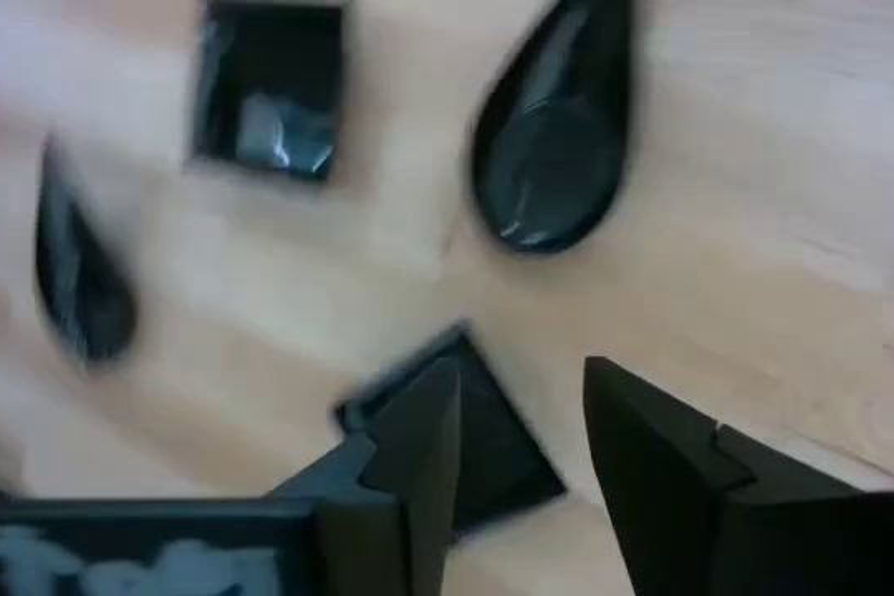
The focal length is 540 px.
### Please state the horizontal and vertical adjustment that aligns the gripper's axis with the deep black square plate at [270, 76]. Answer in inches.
left by 3.4, up by 2.4

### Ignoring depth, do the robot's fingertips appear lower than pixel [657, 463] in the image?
no

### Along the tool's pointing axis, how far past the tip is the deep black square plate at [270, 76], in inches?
4.2

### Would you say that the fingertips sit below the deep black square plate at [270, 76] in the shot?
yes

